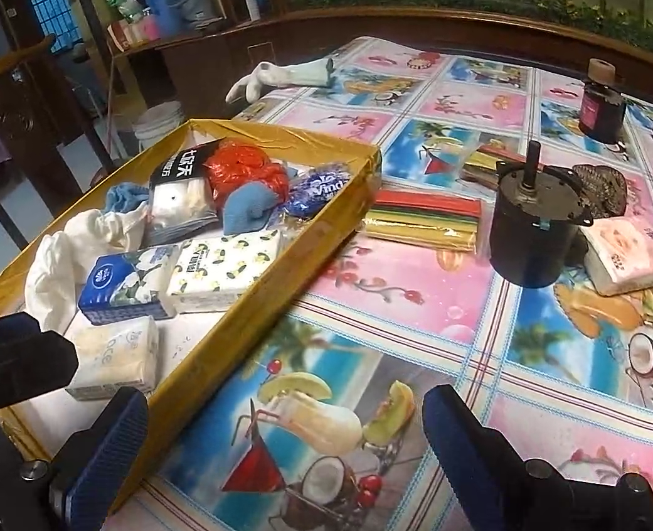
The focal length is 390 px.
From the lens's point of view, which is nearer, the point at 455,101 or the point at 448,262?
the point at 448,262

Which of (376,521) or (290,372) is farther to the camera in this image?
(290,372)

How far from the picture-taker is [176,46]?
140.1cm

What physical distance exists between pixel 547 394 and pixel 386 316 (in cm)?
10.6

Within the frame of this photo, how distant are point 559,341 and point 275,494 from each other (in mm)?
179

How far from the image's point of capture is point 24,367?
0.082 m

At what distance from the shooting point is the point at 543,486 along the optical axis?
0.063m

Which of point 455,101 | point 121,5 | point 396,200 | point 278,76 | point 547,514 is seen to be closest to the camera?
point 547,514

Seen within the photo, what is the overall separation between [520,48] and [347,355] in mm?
1233

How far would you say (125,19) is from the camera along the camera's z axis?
1488 mm

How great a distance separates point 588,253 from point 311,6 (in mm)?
1445

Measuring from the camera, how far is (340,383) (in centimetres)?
20.0

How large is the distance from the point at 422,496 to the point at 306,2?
1582mm

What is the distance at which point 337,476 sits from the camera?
0.536ft

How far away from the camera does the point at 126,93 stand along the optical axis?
186.4 centimetres

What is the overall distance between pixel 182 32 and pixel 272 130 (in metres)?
1.508

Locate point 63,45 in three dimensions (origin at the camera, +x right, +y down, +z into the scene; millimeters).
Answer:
(-2729, -2445, 2945)

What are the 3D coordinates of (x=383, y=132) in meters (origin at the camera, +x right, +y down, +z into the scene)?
(0.062, -0.141, 0.391)

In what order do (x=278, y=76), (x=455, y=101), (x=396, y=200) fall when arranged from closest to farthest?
(x=396, y=200), (x=455, y=101), (x=278, y=76)

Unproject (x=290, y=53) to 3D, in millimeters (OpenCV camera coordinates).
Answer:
(-127, -860, 1399)

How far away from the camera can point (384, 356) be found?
0.686ft

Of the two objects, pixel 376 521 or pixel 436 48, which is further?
pixel 436 48

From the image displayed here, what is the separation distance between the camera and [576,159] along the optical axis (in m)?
0.328
